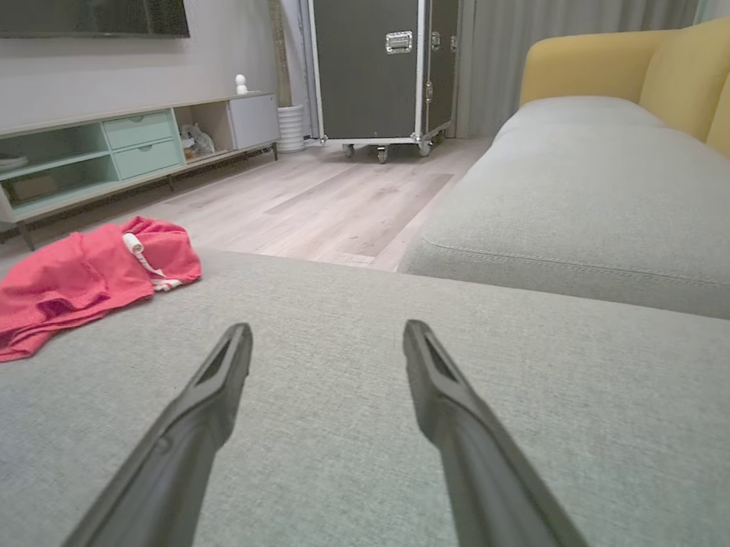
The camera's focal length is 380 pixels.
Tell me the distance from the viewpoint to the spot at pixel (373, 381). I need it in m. Somewhere near 0.226 metres.
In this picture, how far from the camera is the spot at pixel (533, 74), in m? Somewhere near 2.376 metres.
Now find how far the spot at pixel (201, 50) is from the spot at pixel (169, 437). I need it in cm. Approximately 318.6 centimetres.
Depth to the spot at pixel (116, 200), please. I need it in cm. Roughly 217.9 centimetres from the viewpoint.
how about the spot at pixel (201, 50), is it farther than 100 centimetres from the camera Yes
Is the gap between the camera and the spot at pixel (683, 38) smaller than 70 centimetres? No
